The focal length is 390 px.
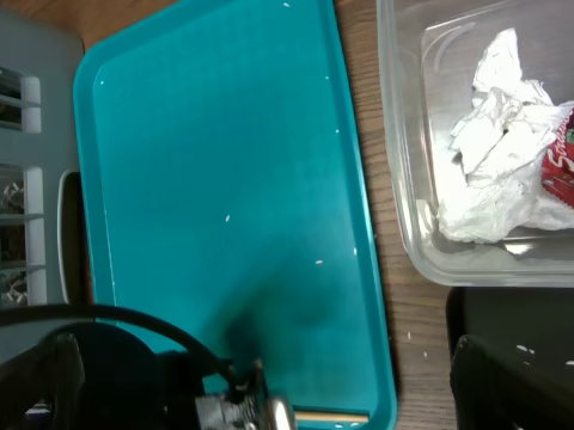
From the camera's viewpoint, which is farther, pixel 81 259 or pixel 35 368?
pixel 81 259

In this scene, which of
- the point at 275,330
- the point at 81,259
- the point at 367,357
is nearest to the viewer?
the point at 367,357

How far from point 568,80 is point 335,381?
10.49 inches

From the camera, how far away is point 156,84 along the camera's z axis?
1.289ft

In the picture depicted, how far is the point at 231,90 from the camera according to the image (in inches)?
14.01

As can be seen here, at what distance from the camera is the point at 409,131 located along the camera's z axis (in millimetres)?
290

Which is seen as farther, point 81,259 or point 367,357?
point 81,259

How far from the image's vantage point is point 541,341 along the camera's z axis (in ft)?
0.859

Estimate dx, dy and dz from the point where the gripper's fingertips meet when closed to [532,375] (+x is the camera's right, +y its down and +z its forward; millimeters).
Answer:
(50, -5, -22)

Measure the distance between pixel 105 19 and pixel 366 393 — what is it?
0.467 metres

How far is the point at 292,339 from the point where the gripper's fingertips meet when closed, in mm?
245

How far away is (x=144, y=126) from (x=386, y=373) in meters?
0.325

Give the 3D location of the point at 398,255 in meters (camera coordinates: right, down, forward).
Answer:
(0.084, 0.030, 0.300)

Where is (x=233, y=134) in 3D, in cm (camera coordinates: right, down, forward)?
(-4.9, -7.4, 35.5)

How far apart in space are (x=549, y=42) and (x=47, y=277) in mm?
470

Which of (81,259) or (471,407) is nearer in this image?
(471,407)

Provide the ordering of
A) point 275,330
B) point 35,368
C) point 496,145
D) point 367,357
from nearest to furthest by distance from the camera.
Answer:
point 35,368 → point 496,145 → point 367,357 → point 275,330

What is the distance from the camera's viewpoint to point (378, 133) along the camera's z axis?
0.306 m

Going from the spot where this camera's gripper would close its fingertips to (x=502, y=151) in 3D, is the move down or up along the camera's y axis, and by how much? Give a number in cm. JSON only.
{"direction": "up", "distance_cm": 7.1}

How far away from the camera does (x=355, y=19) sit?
0.312 metres

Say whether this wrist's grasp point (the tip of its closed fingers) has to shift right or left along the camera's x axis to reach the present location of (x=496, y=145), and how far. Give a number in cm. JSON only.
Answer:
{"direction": "right", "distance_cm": 12.4}

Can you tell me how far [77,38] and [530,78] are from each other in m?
0.458

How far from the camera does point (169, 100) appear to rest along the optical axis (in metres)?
0.385

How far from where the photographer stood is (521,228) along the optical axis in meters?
0.263

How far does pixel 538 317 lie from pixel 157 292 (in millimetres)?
323

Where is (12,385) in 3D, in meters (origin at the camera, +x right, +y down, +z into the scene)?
(-0.050, 0.031, 0.068)

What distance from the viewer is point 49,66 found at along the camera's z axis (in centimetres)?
40.2
